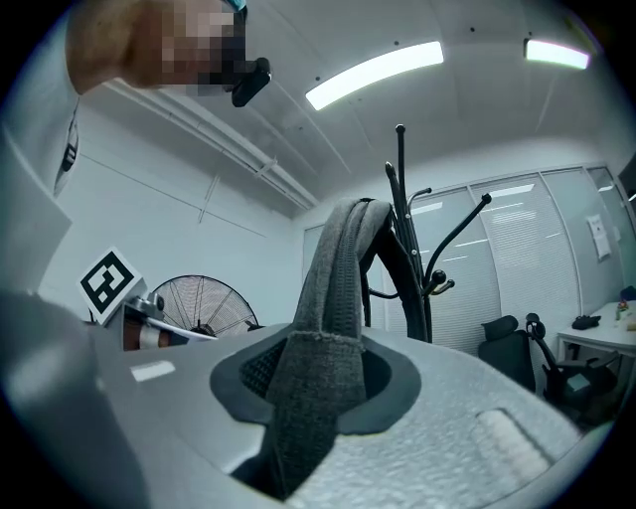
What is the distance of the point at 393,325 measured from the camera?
1.237m

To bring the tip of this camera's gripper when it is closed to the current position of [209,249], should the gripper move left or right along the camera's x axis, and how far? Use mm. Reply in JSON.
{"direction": "left", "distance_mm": 1068}

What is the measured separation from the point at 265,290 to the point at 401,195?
1.723 m

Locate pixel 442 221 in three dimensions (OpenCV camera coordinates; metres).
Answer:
(1.206, -0.287, 1.228)

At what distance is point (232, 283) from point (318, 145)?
7.168 feet

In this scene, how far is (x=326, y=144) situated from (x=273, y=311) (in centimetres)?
241.9

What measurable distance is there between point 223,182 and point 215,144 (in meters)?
0.467

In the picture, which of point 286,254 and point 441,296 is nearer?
point 441,296

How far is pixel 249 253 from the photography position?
5.431 feet

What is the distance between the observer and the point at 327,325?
0.079 meters

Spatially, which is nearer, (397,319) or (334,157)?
(397,319)

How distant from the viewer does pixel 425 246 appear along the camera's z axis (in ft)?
4.174

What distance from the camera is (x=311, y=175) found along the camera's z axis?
88.13 inches

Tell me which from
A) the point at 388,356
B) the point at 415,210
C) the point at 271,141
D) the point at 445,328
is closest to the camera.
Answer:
the point at 388,356

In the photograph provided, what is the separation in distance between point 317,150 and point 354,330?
253.9 cm

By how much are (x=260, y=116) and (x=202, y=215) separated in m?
1.273

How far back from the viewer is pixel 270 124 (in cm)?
143.1

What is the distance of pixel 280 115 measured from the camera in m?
1.511

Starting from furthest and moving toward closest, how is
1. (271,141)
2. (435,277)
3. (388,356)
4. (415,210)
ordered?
(271,141) > (415,210) > (435,277) > (388,356)

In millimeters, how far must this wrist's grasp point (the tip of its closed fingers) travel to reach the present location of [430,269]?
279

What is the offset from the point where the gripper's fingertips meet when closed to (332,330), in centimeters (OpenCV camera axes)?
(1.4, -0.9, -2.9)

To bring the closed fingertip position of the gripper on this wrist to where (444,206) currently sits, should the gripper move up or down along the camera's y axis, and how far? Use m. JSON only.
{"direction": "up", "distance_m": 0.500}

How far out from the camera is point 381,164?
1732 millimetres

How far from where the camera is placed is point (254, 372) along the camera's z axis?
63mm

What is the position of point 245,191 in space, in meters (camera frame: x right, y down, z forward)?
(-0.943, -0.756, 1.748)

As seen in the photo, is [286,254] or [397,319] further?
[286,254]

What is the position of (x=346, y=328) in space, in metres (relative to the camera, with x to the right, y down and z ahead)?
(0.015, 0.043, 0.077)
